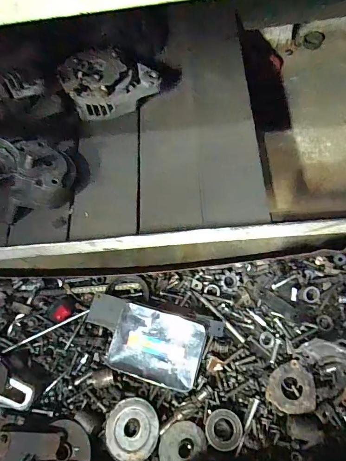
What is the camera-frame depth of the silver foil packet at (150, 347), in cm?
47.1
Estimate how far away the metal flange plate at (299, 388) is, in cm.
44.4
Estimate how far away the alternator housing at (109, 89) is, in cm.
52.5
